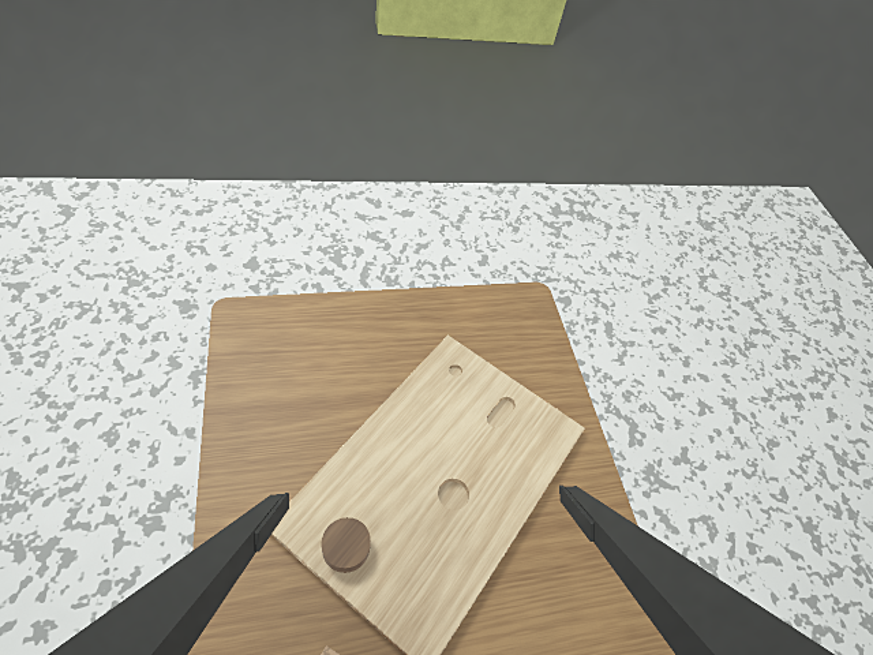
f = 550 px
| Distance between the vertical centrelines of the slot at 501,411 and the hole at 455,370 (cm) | 5.0 |
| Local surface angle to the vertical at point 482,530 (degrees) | 90 |
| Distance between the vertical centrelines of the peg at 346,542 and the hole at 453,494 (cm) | 8.1 |
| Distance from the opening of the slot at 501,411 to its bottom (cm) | 0.5 |
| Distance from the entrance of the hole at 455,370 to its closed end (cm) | 0.4 |
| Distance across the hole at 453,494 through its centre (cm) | 2.3 |
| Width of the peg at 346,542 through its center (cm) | 3.1 |
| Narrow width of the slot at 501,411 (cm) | 1.3 |
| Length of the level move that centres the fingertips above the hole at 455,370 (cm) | 19.0 |
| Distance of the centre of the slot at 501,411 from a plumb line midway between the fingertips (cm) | 17.0 |
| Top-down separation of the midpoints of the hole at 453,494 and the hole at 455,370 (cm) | 10.3 |
